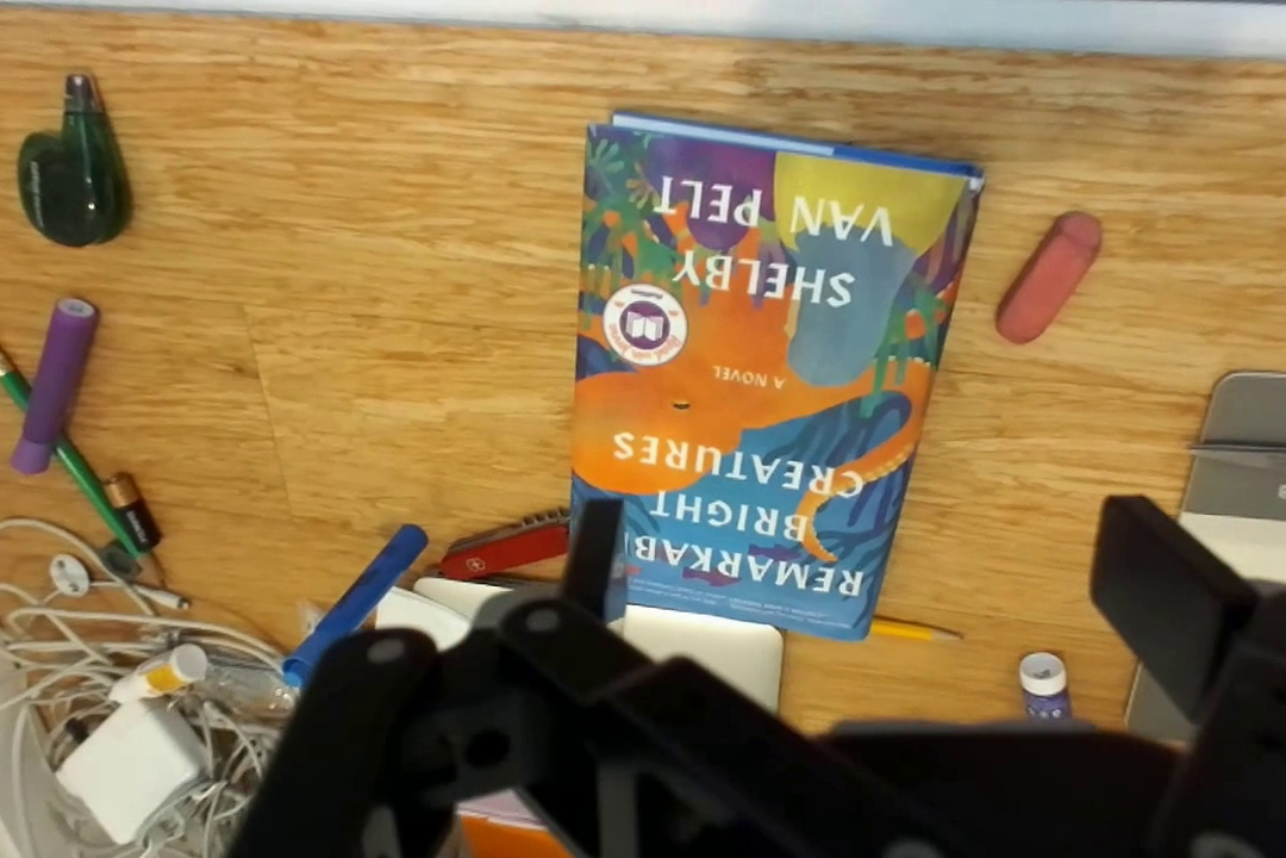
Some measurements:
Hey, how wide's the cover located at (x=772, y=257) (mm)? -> 159 mm
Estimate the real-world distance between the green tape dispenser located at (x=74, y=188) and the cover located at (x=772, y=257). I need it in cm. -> 34.4 cm
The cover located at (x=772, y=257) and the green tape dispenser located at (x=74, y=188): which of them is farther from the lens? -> The green tape dispenser
